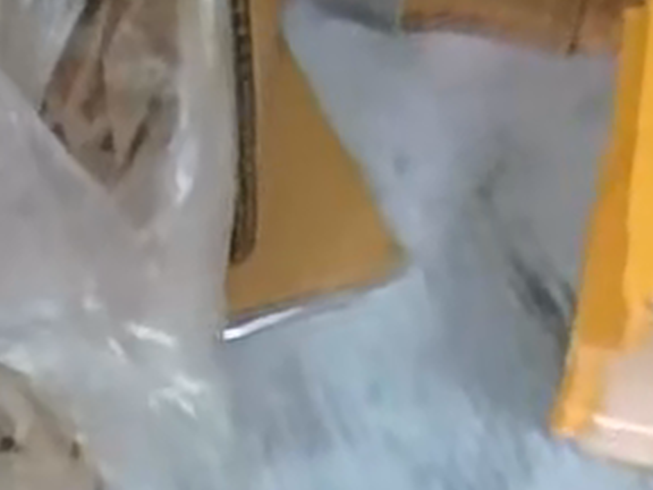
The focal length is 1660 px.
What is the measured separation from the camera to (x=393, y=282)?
0.542 m

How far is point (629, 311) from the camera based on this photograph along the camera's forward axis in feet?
1.491

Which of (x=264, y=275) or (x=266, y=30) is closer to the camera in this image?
(x=264, y=275)

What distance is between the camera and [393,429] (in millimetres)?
502

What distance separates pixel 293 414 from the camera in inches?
19.85

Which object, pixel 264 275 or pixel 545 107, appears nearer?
pixel 264 275

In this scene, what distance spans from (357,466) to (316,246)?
3.45 inches

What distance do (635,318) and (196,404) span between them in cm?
12.7

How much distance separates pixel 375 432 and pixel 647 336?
0.094 metres

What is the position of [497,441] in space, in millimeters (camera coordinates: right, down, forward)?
(52, 59, 499)

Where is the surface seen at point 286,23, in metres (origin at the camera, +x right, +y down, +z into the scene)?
(-0.014, -0.082, 0.623)

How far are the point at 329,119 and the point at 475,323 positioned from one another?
0.107 metres

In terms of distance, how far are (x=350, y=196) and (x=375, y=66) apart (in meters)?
0.069

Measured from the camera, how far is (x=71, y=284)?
1.354 feet

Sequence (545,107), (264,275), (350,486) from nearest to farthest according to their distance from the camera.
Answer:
(350,486) → (264,275) → (545,107)

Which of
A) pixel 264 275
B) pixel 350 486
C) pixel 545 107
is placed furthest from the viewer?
pixel 545 107

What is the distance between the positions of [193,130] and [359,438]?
4.64 inches

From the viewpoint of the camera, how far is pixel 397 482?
0.489 metres

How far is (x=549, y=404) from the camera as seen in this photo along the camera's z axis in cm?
50.5

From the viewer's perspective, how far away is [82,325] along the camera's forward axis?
16.35 inches

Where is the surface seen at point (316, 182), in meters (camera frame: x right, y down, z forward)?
(-0.003, -0.021, 0.568)

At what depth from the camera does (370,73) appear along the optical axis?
0.614 meters
